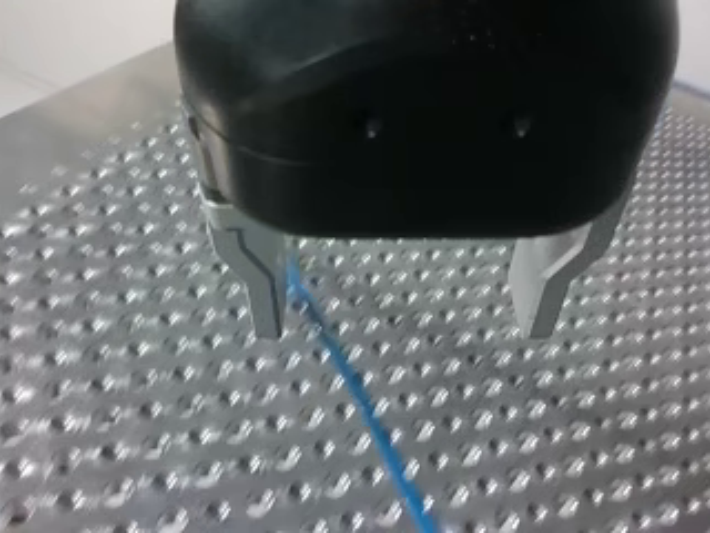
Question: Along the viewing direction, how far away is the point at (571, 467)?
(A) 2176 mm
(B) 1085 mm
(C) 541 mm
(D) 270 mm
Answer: D

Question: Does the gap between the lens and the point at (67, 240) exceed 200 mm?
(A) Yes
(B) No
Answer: A

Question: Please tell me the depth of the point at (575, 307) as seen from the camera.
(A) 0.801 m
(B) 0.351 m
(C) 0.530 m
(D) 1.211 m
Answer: B

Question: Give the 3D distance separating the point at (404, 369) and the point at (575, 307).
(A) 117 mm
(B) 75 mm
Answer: A

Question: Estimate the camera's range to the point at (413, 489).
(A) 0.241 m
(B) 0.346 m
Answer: A

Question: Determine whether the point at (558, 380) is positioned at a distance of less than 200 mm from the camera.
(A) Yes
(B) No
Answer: B

